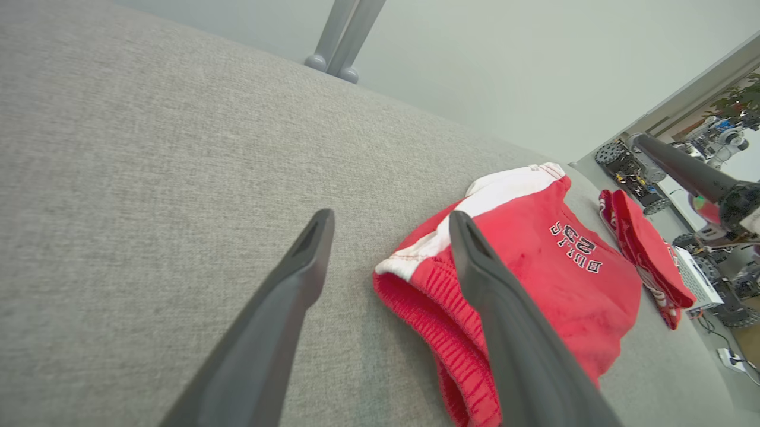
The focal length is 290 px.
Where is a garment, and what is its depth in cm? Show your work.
Pixel: (648, 251)
Endpoints: (610, 192), (683, 308)
Size in pixels = sqrt((683 - 610)^2 + (308 - 192)^2) = 137 px
True size: about 17.7 cm
Distance = focal length * true size / size in pixels = 290 * 17.7 / 137 = 37.5 cm
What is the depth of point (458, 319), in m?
0.127
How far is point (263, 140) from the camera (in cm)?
18.0
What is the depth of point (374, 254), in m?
0.173
